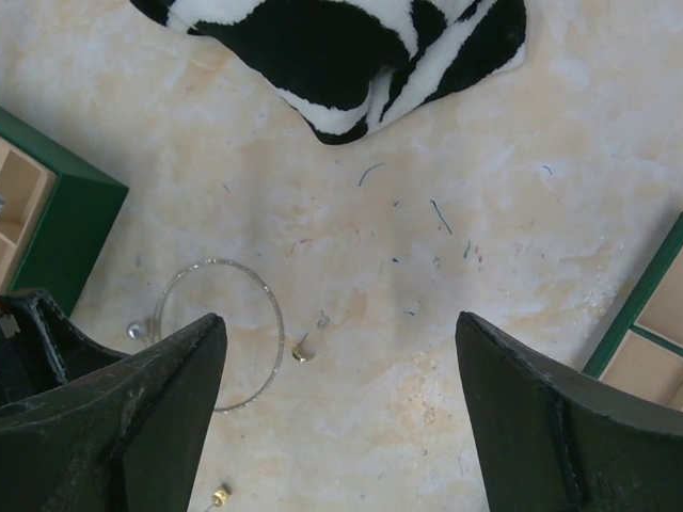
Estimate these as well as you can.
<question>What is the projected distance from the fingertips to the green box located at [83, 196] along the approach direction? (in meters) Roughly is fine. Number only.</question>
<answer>0.16</answer>
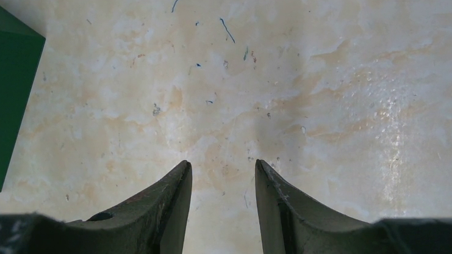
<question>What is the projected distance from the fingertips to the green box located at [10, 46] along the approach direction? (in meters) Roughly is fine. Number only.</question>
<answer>0.16</answer>
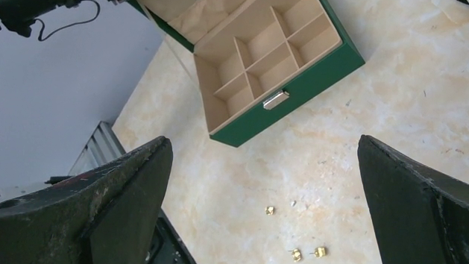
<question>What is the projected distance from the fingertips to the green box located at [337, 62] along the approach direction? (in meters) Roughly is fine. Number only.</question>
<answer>0.21</answer>
